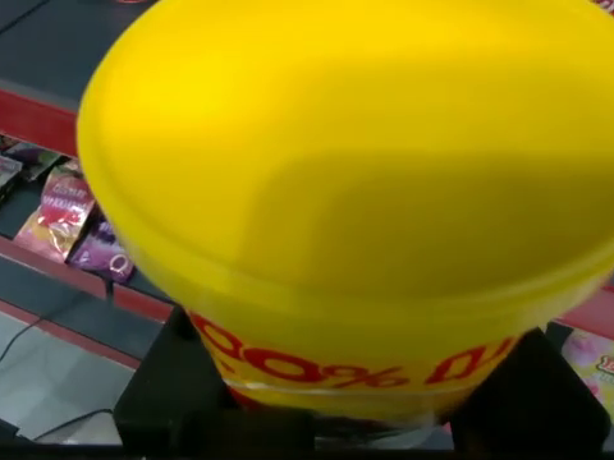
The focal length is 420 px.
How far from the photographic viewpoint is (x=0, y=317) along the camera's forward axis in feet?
3.76

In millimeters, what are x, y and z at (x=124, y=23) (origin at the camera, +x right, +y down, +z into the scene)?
(-182, -205, 415)

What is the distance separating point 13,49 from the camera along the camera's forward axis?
1.255ft

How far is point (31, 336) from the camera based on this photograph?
112.8cm

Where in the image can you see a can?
(380,192)

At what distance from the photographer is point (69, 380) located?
42.88 inches

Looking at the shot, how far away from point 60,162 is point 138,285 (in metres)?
0.34

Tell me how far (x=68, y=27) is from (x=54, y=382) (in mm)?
997

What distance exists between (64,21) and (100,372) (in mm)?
950

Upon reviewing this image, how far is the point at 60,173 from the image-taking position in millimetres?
786

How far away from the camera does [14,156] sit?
2.758 feet

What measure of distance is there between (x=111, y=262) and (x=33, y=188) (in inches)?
10.12

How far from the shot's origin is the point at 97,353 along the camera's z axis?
1.10 meters

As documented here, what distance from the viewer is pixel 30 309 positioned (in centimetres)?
108.3

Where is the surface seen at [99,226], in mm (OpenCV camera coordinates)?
(-376, -5, 756)
